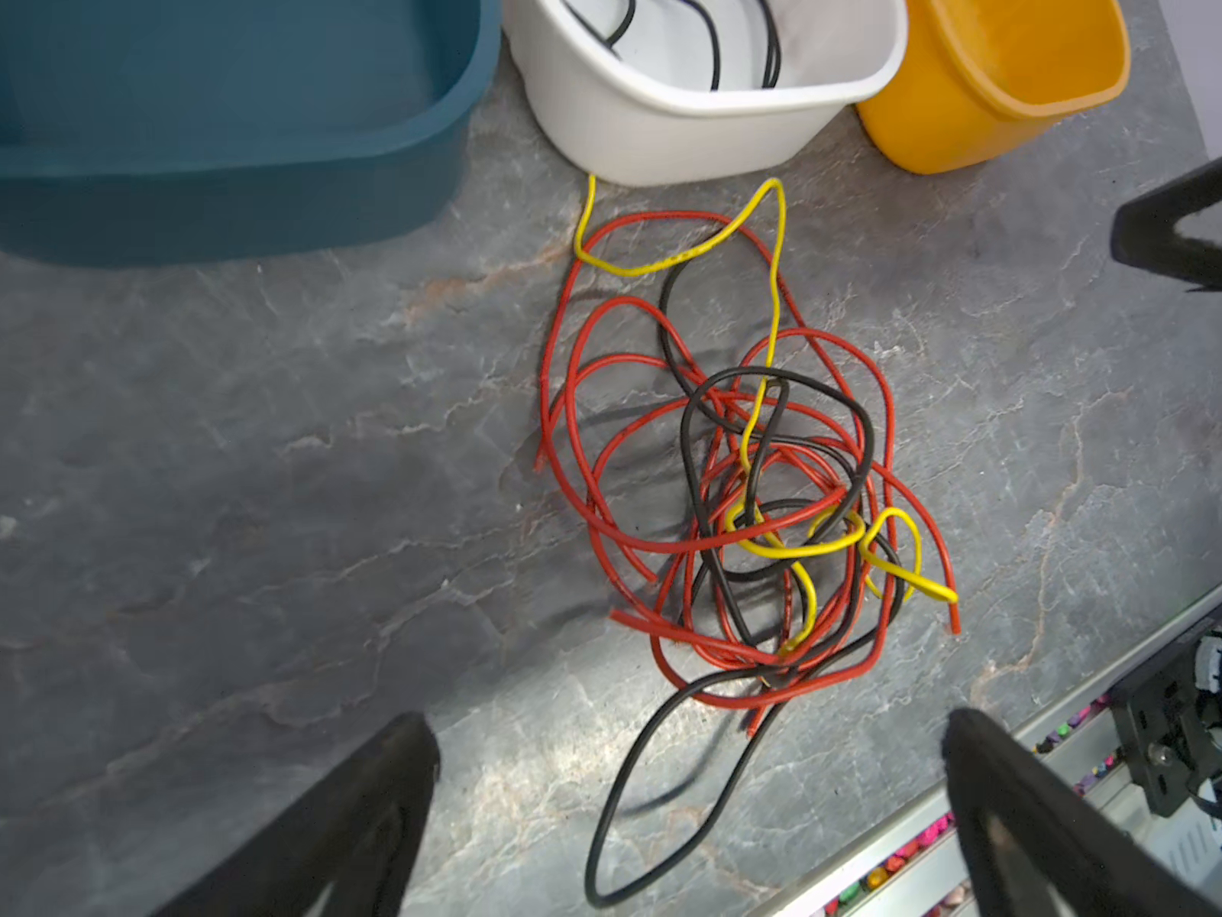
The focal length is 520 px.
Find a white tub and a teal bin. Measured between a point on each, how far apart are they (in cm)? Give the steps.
White tub: pixel (645, 128), depth ~ 18.1 cm
Teal bin: pixel (151, 131), depth ~ 16.3 cm
Offset in the image plane ~ 15.6 cm
Depth offset = 18.1 - 16.3 = 1.8 cm
Total distance = sqrt(offset in the image plane**2 + depth offset**2) = sqrt(15.6**2 + 1.8**2) = 15.7 cm
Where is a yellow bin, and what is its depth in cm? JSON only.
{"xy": [1007, 65], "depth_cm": 33.7}
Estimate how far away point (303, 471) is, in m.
0.168
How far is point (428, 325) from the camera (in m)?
0.189
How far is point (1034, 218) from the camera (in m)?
0.345
